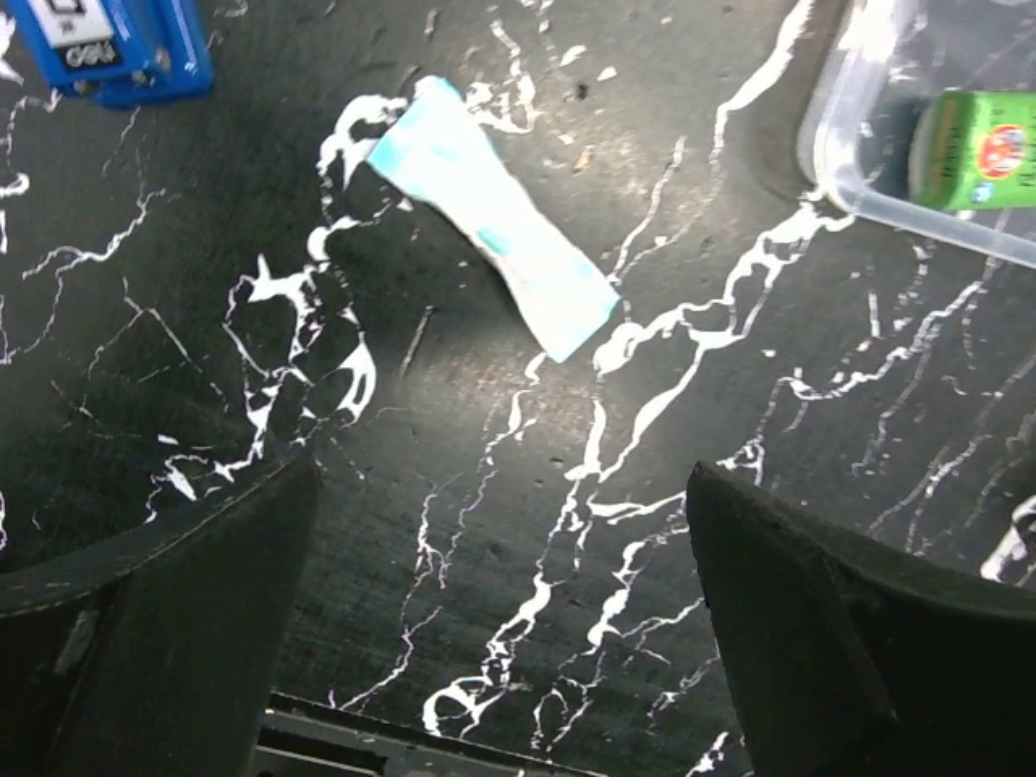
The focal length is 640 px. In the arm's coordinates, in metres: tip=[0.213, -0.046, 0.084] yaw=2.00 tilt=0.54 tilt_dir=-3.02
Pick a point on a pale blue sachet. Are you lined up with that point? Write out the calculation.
Pale blue sachet: pixel (494, 240)
Going straight down, the gripper lands at: (465, 377)
Error right in the picture ≈ 0.009 m
Error up in the picture ≈ 0.045 m
Picture right, in the arm's axes = (cos(yaw), sin(yaw)) = (cos(2.00), sin(2.00)) = (-0.416, 0.909)
Picture up, in the arm's axes = (-sin(yaw), cos(yaw)) = (-0.909, -0.416)
Move = error right * picture right + error up * picture up = 0.009 * (-0.416, 0.909) + 0.045 * (-0.909, -0.416) = (-0.045, -0.011) m
New position = tip + move = (0.213, -0.046) + (-0.045, -0.011) = (0.168, -0.057) m
Distance to move = sqrt((-0.045)^2 + (-0.011)^2) = 0.046 m
Lined up (within 0.02 m)? 0.046 >= 0.02, so no
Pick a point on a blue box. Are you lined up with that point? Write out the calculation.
Blue box: pixel (114, 46)
Going straight down, the gripper lands at: (465, 377)
Error right in the picture ≈ -0.078 m
Error up in the picture ≈ 0.093 m
Picture right, in the arm's axes = (cos(yaw), sin(yaw)) = (cos(2.00), sin(2.00)) = (-0.416, 0.909)
Picture up, in the arm's axes = (-sin(yaw), cos(yaw)) = (-0.909, -0.416)
Move = error right * picture right + error up * picture up = -0.078 * (-0.416, 0.909) + 0.093 * (-0.909, -0.416) = (-0.052, -0.110) m
New position = tip + move = (0.213, -0.046) + (-0.052, -0.110) = (0.161, -0.156) m
Distance to move = sqrt((-0.052)^2 + (-0.110)^2) = 0.122 m
Lined up (within 0.02 m)? 0.122 >= 0.02, so no
